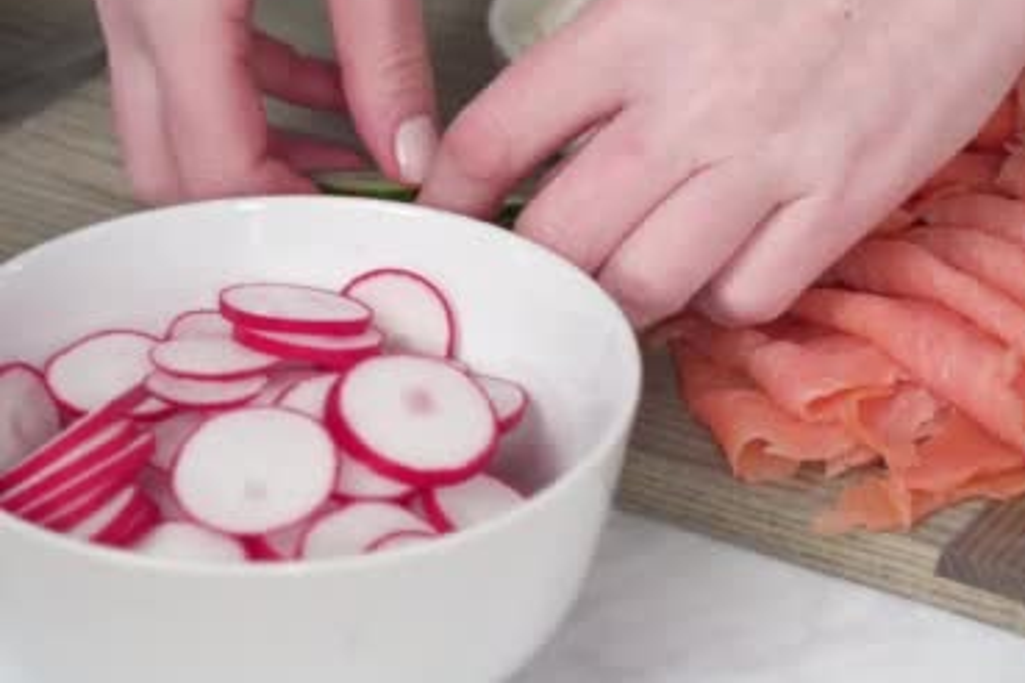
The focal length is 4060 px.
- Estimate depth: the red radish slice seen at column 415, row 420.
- 36.8 inches
